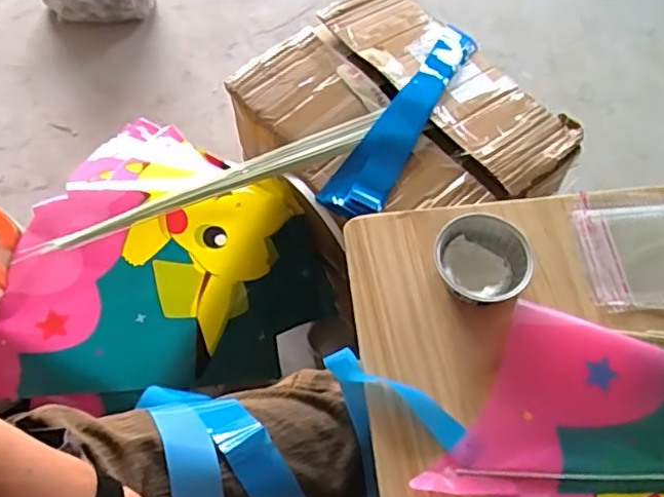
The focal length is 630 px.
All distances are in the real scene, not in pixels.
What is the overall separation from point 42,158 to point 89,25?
14.78 inches

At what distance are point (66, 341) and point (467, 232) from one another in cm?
54.8

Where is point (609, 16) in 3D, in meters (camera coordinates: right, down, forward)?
(0.661, -0.552, 1.521)

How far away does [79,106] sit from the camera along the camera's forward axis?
1.361 metres

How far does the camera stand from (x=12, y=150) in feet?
4.389

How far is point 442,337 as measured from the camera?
1.828 ft

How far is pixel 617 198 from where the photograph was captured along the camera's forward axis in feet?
2.050

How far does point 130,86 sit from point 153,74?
7.3cm

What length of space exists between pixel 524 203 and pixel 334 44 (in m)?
0.482

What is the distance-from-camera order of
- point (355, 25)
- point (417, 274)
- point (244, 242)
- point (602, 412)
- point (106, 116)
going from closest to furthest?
point (602, 412)
point (417, 274)
point (244, 242)
point (355, 25)
point (106, 116)

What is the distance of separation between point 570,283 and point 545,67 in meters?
0.980

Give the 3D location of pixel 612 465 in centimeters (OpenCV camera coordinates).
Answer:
(22.2, 17.2, 50.4)

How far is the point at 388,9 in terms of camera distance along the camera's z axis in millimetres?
1029

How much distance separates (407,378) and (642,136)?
3.489 ft

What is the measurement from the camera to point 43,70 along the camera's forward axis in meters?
1.400

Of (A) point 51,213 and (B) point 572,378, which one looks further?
(A) point 51,213

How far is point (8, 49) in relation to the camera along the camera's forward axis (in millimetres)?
1506

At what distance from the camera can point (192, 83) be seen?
1.380 m

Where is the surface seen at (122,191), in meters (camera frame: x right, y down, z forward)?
(-0.314, -0.085, 0.948)

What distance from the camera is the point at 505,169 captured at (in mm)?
855

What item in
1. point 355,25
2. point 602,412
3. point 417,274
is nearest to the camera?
point 602,412

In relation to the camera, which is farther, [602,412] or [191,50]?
[191,50]
